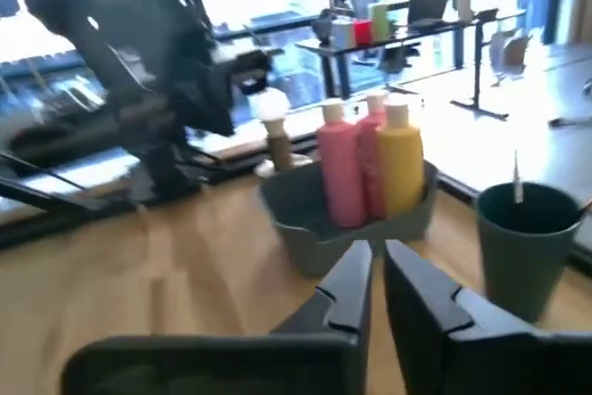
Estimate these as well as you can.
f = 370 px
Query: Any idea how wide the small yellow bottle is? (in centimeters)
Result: 4.7
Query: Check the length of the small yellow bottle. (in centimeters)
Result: 13.3
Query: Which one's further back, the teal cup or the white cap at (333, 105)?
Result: white cap
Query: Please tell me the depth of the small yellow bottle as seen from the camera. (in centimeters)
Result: 38.6
